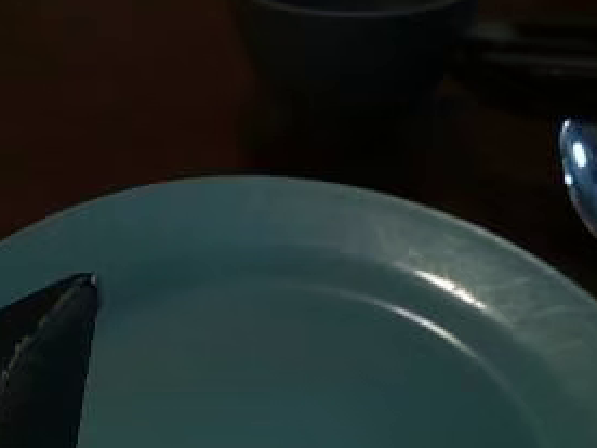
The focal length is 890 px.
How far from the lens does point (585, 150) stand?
1.002 feet

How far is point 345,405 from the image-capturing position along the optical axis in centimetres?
23.4

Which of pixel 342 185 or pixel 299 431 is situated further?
pixel 342 185

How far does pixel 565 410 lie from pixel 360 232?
8.2cm

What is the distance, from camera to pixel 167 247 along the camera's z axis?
26.7 centimetres

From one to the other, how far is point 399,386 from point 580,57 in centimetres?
12.2

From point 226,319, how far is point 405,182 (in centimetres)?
10.0

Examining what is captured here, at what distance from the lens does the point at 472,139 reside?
13.78 inches

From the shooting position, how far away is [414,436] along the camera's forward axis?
22.7cm

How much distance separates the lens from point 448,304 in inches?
10.30

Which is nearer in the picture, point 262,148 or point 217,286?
point 217,286

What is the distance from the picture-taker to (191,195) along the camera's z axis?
27.8cm

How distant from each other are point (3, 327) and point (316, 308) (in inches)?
6.97

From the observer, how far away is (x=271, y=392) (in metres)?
0.235

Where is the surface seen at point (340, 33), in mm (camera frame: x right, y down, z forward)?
(14, -64, 291)

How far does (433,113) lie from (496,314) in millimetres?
129

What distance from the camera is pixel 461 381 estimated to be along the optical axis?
24.3 centimetres

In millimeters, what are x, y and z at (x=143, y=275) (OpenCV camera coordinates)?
(-45, 15, 259)

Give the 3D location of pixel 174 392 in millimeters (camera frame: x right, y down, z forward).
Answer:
(-32, 44, 231)

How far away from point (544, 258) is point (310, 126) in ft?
0.330
